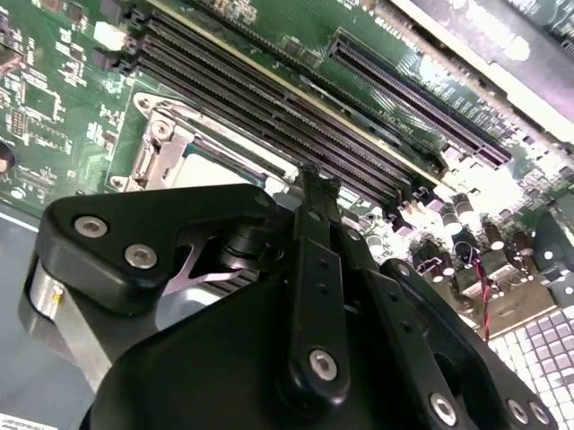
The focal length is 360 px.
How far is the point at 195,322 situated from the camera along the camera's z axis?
0.067 meters

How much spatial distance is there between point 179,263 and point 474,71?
0.269 feet

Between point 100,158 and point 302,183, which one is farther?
point 100,158

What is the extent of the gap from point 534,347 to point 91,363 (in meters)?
0.190

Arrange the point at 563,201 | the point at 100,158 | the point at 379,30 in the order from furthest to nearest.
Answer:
the point at 100,158, the point at 563,201, the point at 379,30

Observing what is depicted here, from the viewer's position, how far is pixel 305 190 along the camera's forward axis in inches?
5.42

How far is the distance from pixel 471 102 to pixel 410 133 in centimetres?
2.6

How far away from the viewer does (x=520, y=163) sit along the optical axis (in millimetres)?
159

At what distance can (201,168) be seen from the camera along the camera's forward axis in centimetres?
17.4

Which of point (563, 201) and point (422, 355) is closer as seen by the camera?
point (422, 355)

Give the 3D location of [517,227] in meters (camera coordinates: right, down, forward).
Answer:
(0.120, 0.008, 0.183)

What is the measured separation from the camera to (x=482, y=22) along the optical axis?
67mm

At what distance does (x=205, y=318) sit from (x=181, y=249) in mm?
30

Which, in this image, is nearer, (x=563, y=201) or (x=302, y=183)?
(x=302, y=183)

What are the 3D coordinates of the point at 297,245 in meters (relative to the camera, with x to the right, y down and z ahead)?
(0.003, 0.009, 0.096)

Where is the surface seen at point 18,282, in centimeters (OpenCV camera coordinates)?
(-15.1, 3.9, 19.9)

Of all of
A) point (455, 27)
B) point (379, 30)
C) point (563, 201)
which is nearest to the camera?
point (455, 27)

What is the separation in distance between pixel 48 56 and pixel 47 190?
0.280 feet

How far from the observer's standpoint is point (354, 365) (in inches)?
2.93

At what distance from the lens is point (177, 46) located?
0.469 feet

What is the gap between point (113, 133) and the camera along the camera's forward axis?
176 millimetres

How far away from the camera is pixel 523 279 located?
0.606 feet

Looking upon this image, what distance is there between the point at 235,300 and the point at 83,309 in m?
0.029
